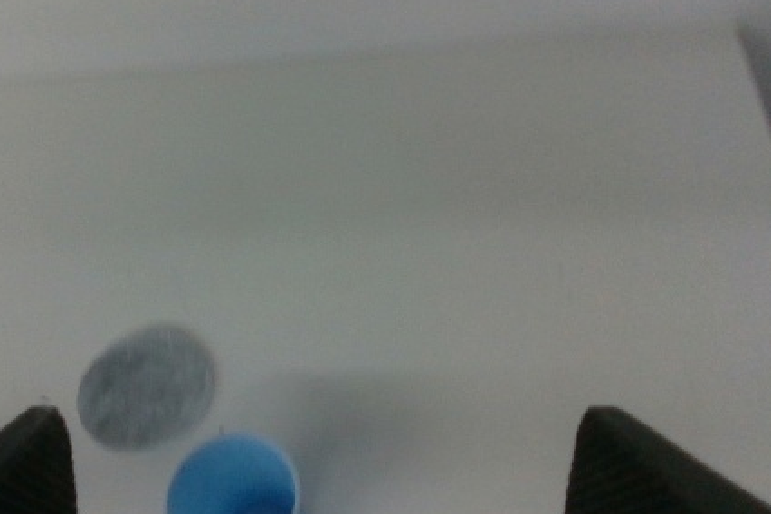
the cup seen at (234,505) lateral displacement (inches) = left: 1
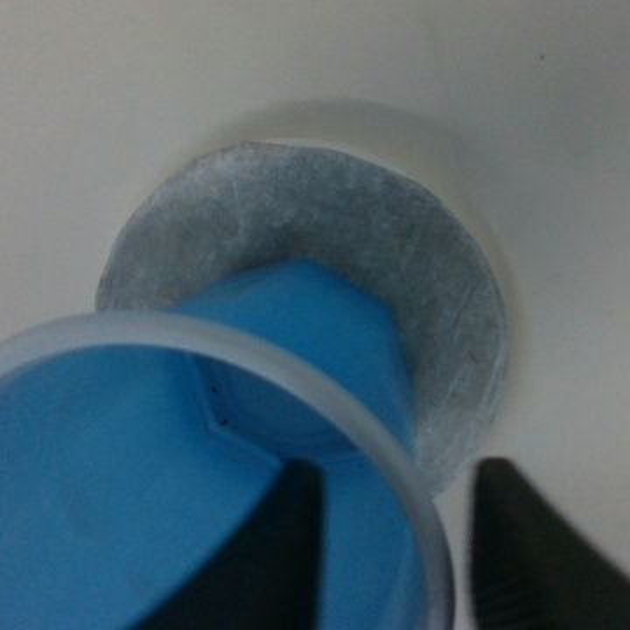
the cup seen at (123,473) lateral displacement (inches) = left: 2
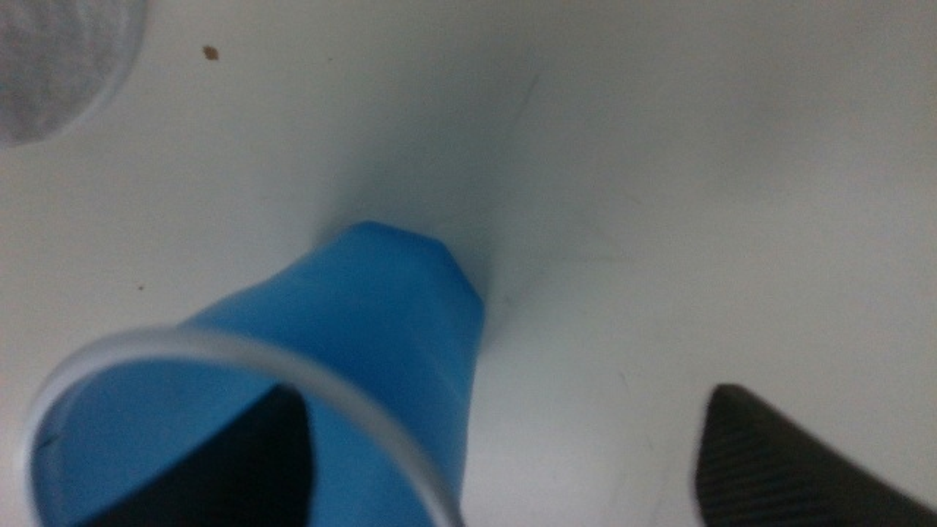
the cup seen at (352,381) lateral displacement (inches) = left: 1
